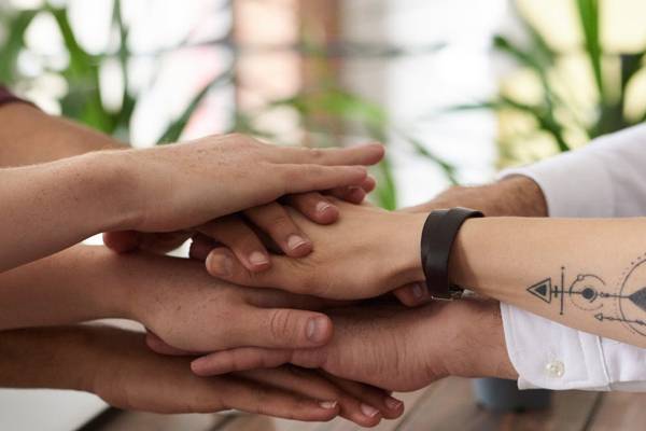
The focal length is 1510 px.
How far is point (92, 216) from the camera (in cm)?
97.3
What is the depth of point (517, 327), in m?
0.967
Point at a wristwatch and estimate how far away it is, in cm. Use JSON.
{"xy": [441, 249], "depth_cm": 96.5}
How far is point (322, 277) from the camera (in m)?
1.005
